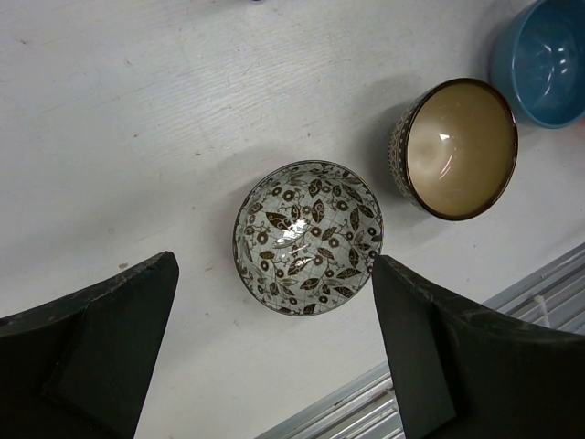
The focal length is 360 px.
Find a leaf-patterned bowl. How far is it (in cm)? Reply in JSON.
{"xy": [308, 237], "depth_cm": 31.2}
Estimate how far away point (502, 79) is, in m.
0.32
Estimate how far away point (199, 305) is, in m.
0.30
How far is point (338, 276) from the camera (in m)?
0.30
